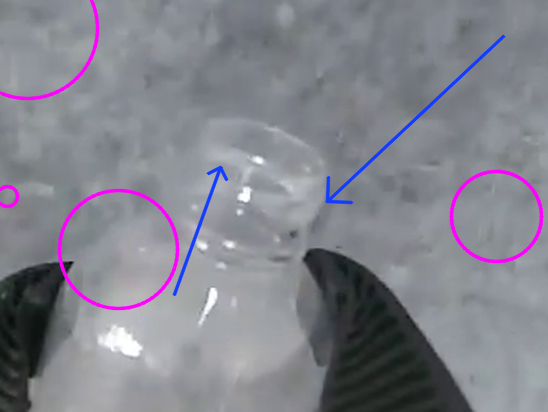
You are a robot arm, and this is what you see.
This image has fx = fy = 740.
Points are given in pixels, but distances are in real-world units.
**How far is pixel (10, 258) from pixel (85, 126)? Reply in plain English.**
approx 36 mm

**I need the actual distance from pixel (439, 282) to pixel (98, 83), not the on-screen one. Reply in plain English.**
Roughly 95 mm in a straight line.

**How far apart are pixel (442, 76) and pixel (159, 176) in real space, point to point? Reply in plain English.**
Roughly 68 mm in a straight line.

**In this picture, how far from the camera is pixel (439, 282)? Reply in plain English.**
Looks like 187 mm.

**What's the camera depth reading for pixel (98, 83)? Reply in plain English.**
I'd say 159 mm.

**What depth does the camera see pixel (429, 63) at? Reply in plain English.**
It's roughly 169 mm from the lens.

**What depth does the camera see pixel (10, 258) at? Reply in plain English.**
It's roughly 169 mm from the lens.

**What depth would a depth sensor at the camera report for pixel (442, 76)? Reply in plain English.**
Its depth is about 170 mm.

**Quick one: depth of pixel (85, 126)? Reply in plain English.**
Pixel (85, 126) sits about 162 mm away.

